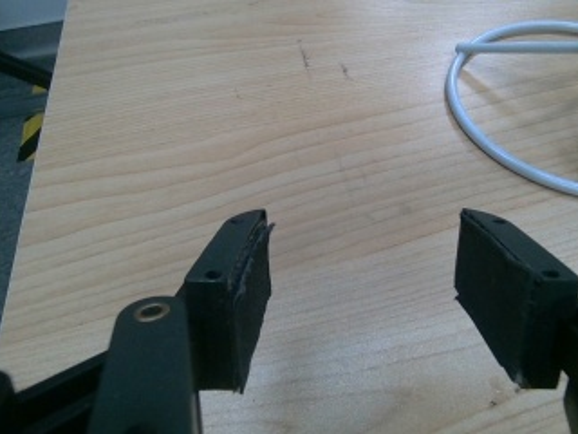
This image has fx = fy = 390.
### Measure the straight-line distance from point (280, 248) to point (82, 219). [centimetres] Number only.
9.2

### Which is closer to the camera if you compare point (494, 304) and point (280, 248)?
point (494, 304)

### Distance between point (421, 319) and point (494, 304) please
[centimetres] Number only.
6.1

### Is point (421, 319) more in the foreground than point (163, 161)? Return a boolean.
true

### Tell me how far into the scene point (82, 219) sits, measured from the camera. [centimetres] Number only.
18.4

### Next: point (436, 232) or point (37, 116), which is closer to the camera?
point (436, 232)

